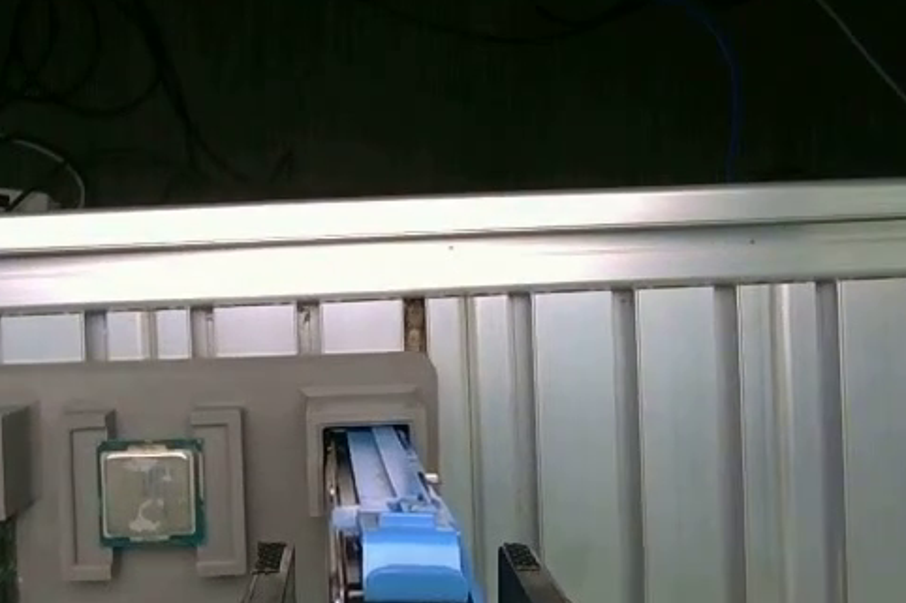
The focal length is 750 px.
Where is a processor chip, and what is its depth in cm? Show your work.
Position in the image: (153, 506)
Edge pixels: (149, 443), (152, 544)
Span in the image = sqrt((152 - 149)**2 + (544 - 443)**2) = 101 px
True span ~ 3.6 cm
Distance from the camera = focal length * true span / span in the image = 750 * 3.6 / 101 = 26.7 cm
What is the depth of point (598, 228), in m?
0.284
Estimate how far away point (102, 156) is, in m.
1.117
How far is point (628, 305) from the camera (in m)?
0.286
